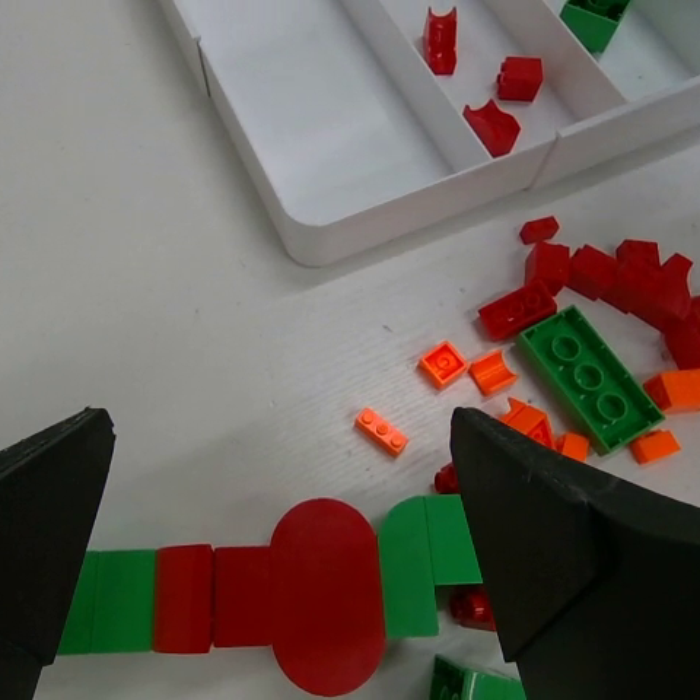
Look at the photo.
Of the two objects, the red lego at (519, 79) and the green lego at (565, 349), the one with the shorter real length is the red lego.
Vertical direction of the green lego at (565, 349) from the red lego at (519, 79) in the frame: down
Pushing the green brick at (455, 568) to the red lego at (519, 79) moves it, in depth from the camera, farther
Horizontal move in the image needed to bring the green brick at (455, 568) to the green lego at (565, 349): right.
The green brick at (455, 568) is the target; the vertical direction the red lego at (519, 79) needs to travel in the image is down.
